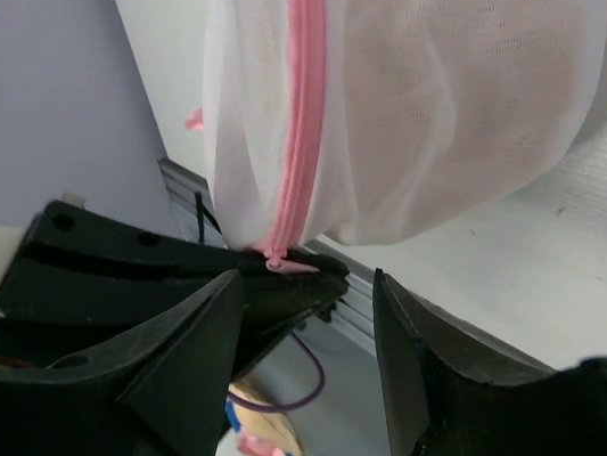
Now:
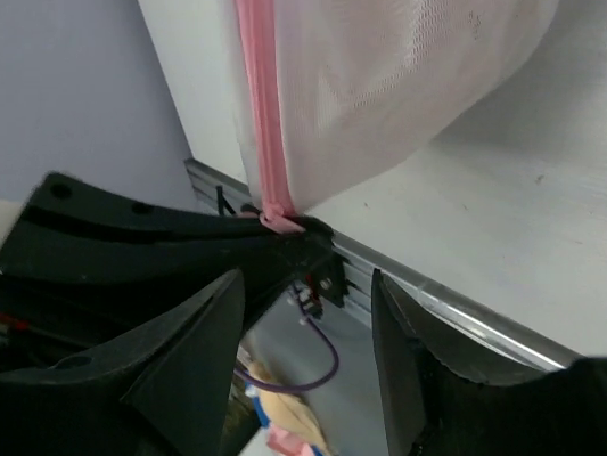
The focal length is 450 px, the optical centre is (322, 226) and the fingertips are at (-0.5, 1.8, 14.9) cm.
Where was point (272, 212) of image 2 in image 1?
[280, 259]
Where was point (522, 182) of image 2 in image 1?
[539, 214]
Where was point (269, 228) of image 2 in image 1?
[275, 272]
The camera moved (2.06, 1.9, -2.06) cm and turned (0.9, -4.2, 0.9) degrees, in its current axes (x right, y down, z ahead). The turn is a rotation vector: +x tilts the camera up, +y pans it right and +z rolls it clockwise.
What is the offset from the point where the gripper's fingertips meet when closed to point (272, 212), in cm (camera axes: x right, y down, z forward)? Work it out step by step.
Same point in image 1: (280, 259)
Lens distortion: small
Corrected for the turn = (280, 259) rotated by (-0.9, 4.2, -0.9) degrees = (314, 266)
Shift in y = 266 - 212 = 54 px
Pixels from centre = 266 - 226 = 40 px
Depth = (focal length * move down - pixels from centre * move ahead) / shift = (450 * 1.9 - 40 * (-2.06)) / 54 = (855 - (-82.4)) / 54 = 937.4 / 54 = 17.4 cm
Right of the camera = (x - centre x) * depth / focal length = (272 - 322) * 17.4 / 450 = -1.9 cm
Down from the camera = (y - centre y) * depth / focal length = (212 - 226) * 17.4 / 450 = -0.5 cm
From the fingertips = (right, down, depth) - fingertips = (-1.9, -0.5, 17.4) - (-0.5, 1.8, 14.9) = (-1.4, -2.3, 2.5) cm
Between the fingers? no
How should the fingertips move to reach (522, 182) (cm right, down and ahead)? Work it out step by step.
Same point in image 1: (539, 214)
Lens distortion: small
Corrected for the turn = (539, 214) rotated by (-0.9, 4.2, -0.9) degrees = (581, 217)
Shift in x = 581 - 522 = 59 px
Pixels from centre = 581 - 322 = 259 px
Depth = (focal length * move right - pixels from centre * move ahead) / shift = (450 * 2.06 - 259 * (-2.06)) / 59 = (927 - (-533.54)) / 59 = 1460.54 / 59 = 24.8 cm
Right of the camera = (x - centre x) * depth / focal length = (522 - 322) * 24.8 / 450 = 11.0 cm
Down from the camera = (y - centre y) * depth / focal length = (182 - 226) * 24.8 / 450 = -2.4 cm
From the fingertips = (right, down, depth) - fingertips = (11.0, -2.4, 24.8) - (-0.5, 1.8, 14.9) = (11.5, -4.2, 9.9) cm
Between the fingers? no
